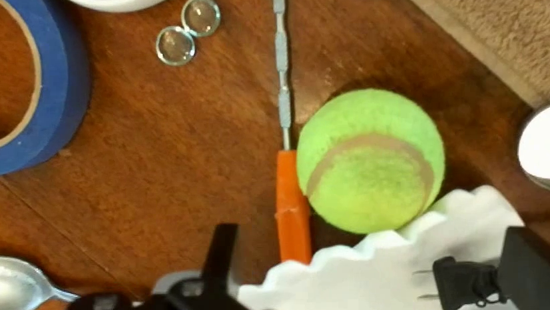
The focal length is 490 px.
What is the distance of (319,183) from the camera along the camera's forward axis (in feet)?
0.66

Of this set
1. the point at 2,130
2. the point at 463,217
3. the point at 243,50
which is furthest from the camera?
the point at 2,130

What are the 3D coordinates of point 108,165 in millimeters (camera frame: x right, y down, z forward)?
(-92, 6, 270)

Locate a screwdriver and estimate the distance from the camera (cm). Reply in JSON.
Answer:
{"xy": [292, 207], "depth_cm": 24.3}

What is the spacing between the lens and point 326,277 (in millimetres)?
231

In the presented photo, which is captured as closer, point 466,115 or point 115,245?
point 466,115

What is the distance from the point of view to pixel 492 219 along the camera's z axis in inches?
8.78

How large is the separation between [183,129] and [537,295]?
7.17 inches

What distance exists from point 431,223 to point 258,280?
10.5cm

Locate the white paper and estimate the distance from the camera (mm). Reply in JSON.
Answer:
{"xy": [379, 301], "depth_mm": 243}

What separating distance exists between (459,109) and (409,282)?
0.09 m

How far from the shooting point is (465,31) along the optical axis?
0.750 ft

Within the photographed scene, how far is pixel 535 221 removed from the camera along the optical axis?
238 mm

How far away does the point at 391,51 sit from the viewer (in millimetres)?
236

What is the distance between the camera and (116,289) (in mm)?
284

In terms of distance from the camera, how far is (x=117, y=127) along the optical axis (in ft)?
0.87

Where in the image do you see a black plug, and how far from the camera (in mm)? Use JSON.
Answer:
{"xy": [467, 284], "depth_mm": 225}

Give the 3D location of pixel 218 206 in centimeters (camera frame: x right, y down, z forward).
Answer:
(-3.1, 2.8, 26.4)

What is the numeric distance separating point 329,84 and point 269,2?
0.05 metres

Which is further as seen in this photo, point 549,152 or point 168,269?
point 168,269
